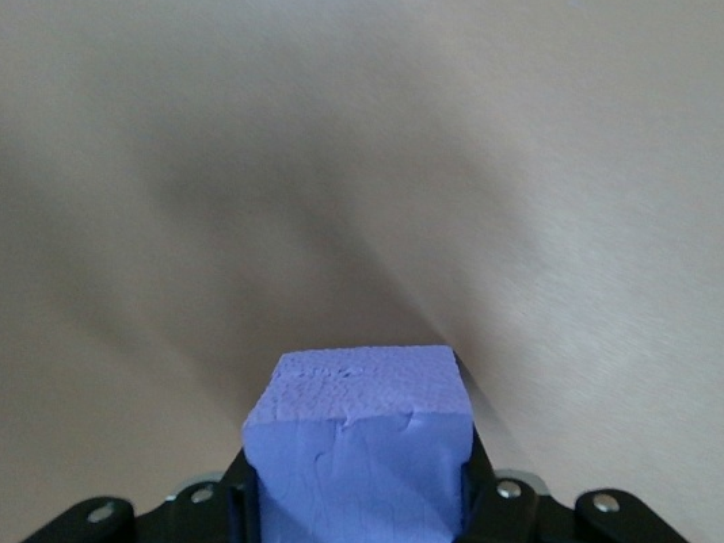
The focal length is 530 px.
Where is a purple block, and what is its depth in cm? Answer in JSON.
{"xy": [358, 436], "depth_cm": 12.3}
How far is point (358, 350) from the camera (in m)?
0.18
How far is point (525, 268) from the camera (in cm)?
18.2
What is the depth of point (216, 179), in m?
0.19
